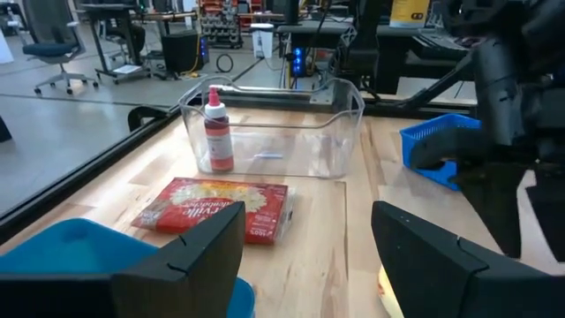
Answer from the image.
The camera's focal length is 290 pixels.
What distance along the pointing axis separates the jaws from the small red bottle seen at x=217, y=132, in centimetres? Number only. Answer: 27.6
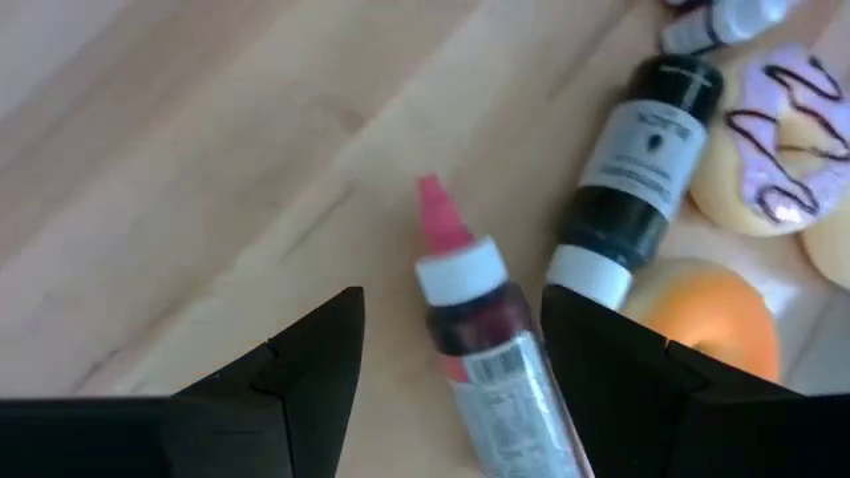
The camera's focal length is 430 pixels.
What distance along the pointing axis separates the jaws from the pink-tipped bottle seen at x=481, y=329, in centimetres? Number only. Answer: 1.6
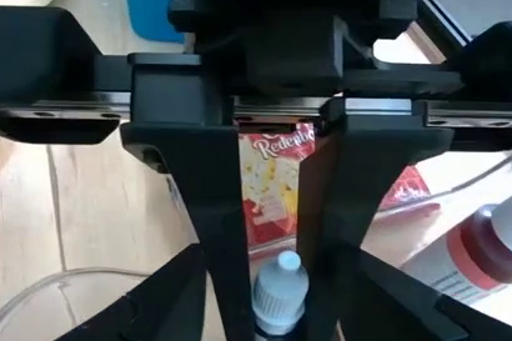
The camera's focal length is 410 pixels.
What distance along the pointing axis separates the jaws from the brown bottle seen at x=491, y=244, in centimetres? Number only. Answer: 5.4
